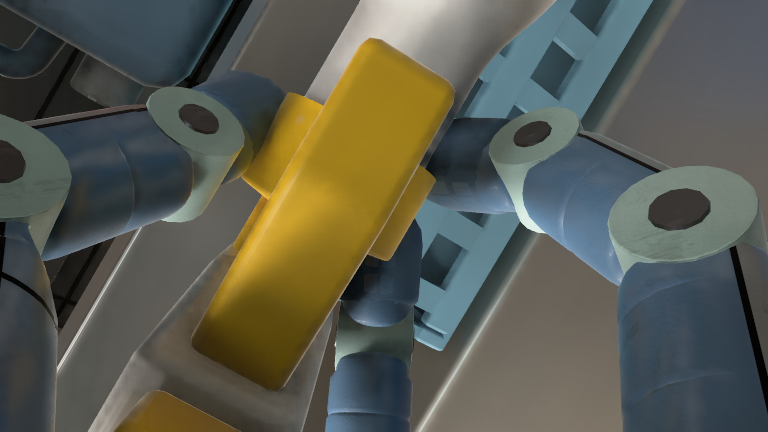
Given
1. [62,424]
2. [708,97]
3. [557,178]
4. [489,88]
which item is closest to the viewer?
[557,178]

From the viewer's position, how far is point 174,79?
41.1cm

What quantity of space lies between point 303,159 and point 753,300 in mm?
52

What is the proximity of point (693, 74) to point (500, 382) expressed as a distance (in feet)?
0.59

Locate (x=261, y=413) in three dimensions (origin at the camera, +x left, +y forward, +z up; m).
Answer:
(0.015, 0.080, -0.025)

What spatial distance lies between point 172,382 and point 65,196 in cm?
2.6

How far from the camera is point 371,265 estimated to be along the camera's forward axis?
0.433ft

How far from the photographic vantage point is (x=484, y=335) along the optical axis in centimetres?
30.4

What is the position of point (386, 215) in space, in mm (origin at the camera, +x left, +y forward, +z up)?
(0, 77, 0)

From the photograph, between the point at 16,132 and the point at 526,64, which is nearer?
the point at 16,132

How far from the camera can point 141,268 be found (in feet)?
0.63

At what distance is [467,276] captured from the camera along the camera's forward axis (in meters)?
0.28

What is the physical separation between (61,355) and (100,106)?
0.74 m

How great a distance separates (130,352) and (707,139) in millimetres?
288

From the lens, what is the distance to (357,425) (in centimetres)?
12.5

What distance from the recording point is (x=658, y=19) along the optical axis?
0.990ft

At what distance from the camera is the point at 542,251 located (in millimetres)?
304

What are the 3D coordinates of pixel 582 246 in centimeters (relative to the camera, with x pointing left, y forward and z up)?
(-2.9, 9.2, -0.4)

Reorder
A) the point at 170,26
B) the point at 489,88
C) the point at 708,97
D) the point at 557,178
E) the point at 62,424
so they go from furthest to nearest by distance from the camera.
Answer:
1. the point at 170,26
2. the point at 708,97
3. the point at 489,88
4. the point at 62,424
5. the point at 557,178

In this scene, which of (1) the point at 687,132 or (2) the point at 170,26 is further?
(2) the point at 170,26

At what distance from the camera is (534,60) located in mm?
271

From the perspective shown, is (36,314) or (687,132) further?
(687,132)

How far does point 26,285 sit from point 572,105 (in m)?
0.26
